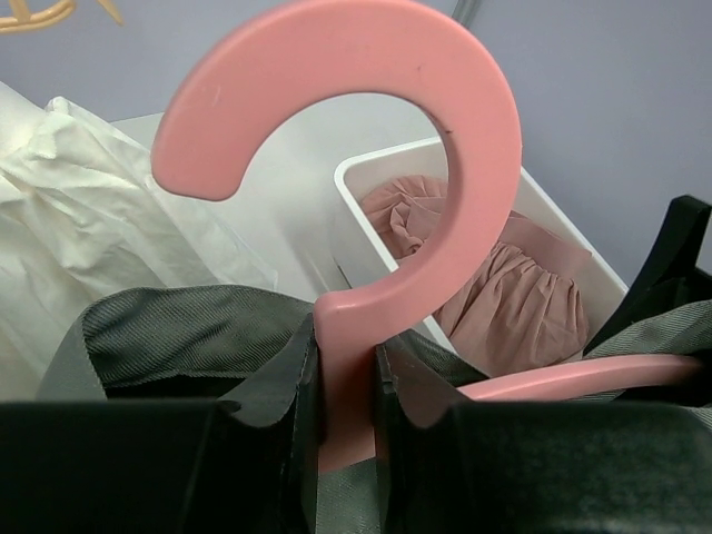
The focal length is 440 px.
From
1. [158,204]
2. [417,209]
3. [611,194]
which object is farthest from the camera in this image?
[611,194]

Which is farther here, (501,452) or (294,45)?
(294,45)

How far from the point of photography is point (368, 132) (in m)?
0.828

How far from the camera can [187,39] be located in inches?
25.32

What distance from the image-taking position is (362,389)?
11.9 cm

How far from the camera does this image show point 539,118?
2.864ft

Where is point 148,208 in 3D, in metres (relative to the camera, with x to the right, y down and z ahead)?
(-0.113, -0.034, 0.234)

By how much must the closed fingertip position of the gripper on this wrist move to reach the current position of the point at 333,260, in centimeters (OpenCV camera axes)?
(-3.5, -3.5, 50.5)

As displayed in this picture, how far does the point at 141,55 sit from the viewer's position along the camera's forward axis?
0.624 metres

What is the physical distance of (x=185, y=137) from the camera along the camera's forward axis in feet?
0.260

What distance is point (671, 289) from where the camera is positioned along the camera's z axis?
0.885 feet

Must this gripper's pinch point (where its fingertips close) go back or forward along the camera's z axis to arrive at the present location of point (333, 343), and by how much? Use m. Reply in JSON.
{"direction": "back", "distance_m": 0.039}

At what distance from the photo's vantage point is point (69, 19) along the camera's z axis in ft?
1.770

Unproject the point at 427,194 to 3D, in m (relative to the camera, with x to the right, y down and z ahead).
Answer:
(0.094, -0.103, 0.582)

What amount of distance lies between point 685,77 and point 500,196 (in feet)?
2.557

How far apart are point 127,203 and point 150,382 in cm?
9.3

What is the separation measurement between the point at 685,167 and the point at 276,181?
2.180 ft

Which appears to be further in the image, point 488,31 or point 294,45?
point 488,31

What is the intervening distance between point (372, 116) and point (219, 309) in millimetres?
744

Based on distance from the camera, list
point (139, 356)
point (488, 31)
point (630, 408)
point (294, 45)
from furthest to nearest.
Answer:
point (488, 31) → point (139, 356) → point (294, 45) → point (630, 408)

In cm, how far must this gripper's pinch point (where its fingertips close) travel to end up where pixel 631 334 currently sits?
12.6

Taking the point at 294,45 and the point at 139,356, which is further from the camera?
the point at 139,356

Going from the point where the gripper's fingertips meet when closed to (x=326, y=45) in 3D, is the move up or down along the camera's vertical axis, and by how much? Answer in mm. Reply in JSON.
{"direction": "up", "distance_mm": 58}

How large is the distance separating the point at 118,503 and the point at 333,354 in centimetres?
8.3

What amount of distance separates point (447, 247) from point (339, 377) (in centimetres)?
4.5

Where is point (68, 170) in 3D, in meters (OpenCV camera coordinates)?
(-0.129, -0.045, 0.191)

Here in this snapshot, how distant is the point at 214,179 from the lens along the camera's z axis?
0.279 ft
